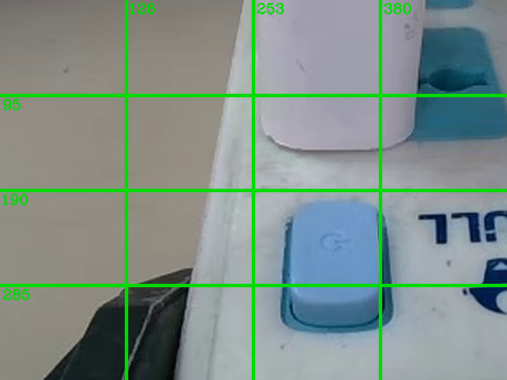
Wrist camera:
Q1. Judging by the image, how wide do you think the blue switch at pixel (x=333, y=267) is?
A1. approx. 1 cm

